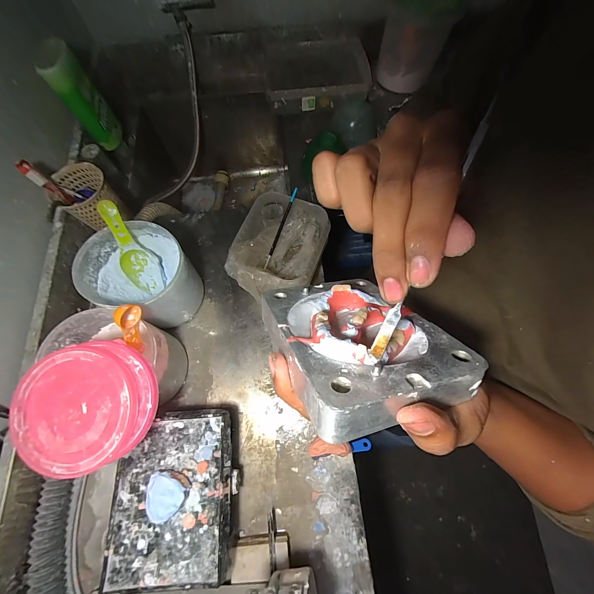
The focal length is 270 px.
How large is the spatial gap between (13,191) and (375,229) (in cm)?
62.9

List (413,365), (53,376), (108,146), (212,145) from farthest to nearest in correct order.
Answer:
(212,145) → (108,146) → (53,376) → (413,365)

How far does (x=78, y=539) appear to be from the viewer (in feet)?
1.40

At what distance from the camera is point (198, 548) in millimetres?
361

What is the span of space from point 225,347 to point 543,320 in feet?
1.57

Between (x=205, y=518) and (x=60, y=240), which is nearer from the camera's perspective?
(x=205, y=518)

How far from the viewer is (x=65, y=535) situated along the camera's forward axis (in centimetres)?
41.8

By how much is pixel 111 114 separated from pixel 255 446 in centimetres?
78.0

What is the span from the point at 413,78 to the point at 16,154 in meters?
0.87

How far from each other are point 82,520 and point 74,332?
12.01 inches

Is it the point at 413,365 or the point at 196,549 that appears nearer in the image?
the point at 413,365

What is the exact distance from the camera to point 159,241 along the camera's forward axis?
1.597 feet

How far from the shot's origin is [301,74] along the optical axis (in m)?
0.83

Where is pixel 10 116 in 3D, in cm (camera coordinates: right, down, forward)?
(-49.1, -31.0, 46.3)

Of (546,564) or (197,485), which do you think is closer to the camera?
(197,485)

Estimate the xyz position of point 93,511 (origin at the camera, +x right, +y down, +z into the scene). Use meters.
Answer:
(-0.332, 0.350, 0.441)

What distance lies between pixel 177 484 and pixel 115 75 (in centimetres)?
100.4

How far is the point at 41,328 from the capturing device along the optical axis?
448mm

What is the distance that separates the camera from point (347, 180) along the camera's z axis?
0.14 meters

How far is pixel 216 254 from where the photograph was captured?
60.2cm

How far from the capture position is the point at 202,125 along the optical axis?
83.1 centimetres

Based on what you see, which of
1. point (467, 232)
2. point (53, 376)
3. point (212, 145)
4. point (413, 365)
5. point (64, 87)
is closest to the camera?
point (467, 232)

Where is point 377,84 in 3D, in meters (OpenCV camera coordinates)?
(0.216, -0.573, 0.730)
